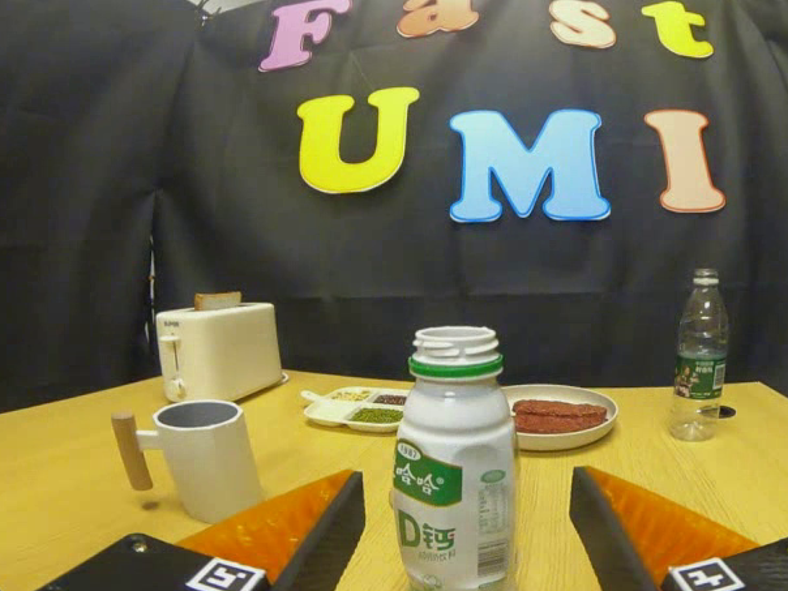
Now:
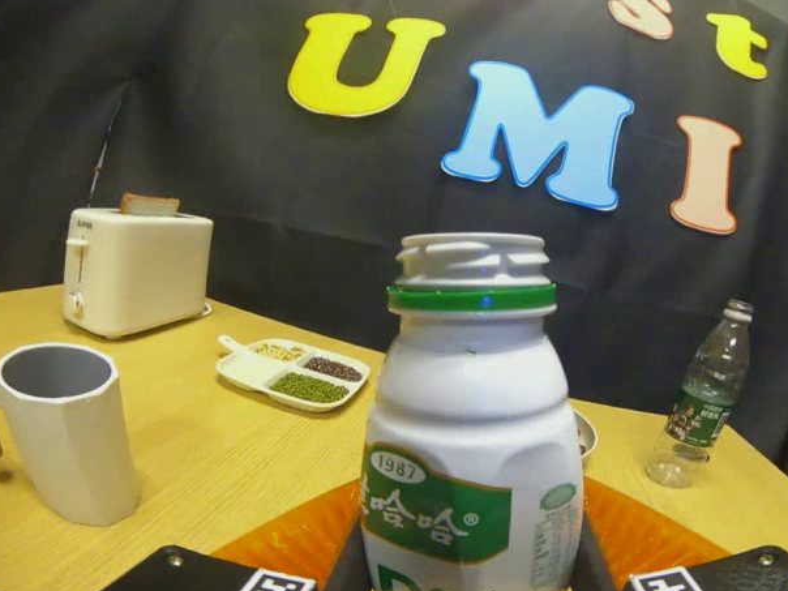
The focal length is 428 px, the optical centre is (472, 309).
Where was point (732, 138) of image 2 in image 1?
[699, 120]
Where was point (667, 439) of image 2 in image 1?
[681, 400]
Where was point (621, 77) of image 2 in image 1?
[582, 94]
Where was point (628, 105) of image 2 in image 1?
[595, 118]
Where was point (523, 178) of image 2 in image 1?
[523, 209]
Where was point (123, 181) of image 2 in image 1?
[181, 282]
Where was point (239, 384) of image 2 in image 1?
[325, 422]
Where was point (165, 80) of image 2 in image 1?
[187, 186]
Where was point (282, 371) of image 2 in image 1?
[356, 408]
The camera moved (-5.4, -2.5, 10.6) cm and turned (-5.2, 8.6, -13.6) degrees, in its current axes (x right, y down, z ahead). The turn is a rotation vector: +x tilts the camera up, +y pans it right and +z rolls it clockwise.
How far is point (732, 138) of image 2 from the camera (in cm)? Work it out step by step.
In image 1: (699, 120)
Lens distortion: too large to triangulate
Estimated depth ≈ 73.0 cm
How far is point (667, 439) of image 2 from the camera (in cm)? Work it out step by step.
In image 1: (681, 400)
Lens distortion: too large to triangulate
Estimated depth ≈ 39.4 cm
